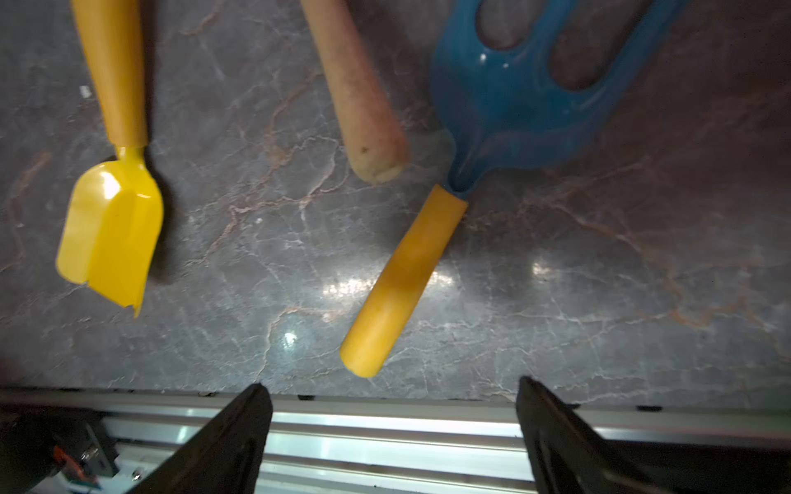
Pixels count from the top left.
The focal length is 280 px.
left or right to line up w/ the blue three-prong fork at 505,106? right
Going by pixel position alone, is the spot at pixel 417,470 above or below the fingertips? below
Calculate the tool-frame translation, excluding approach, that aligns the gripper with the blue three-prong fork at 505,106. right: 4.7 cm, then up: 8.3 cm
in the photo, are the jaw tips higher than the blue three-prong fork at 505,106 no
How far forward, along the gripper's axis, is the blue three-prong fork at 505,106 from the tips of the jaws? ~6.6 cm
